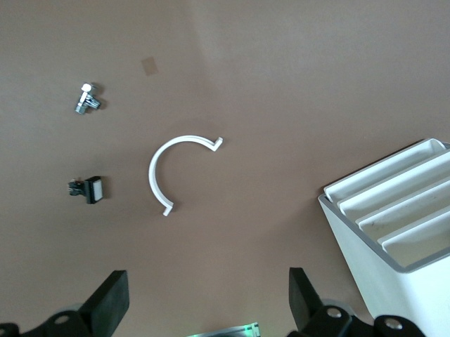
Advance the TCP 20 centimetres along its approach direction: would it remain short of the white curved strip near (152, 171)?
Yes.

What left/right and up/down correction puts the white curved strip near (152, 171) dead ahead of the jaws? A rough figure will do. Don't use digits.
Left: fourteen centimetres and up: three centimetres.

